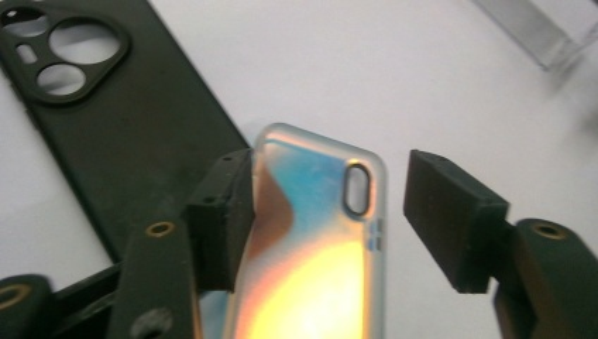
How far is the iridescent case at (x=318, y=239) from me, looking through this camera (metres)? Approx. 0.156m.
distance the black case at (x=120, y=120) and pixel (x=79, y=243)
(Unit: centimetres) Approx. 5.7cm.
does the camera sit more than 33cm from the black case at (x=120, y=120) Nope.
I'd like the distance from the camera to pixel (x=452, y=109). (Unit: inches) Approx. 9.3in.
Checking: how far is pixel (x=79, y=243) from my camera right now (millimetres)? Approx. 126mm.
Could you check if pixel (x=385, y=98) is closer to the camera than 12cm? Nope.
